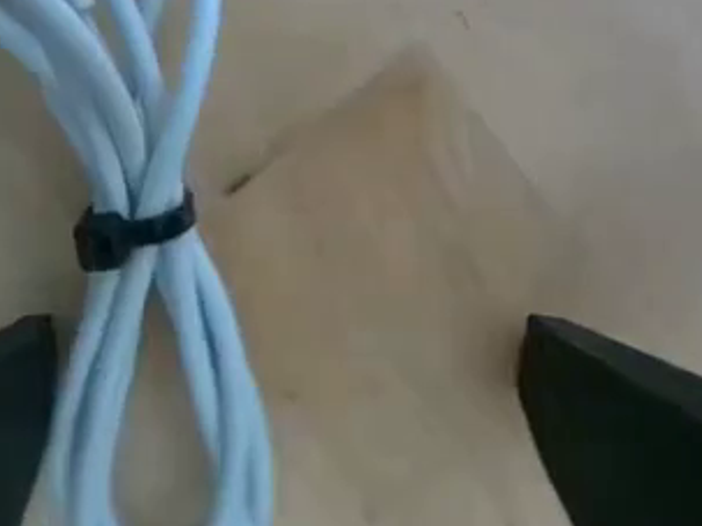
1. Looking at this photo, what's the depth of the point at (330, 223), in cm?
10.0 cm.
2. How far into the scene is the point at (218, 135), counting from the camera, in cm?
9.5 cm.
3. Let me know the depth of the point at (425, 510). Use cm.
11.0 cm.
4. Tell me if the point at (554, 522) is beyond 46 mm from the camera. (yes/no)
Yes.
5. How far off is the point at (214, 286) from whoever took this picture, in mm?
96 mm.
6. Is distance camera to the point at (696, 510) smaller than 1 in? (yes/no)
No.
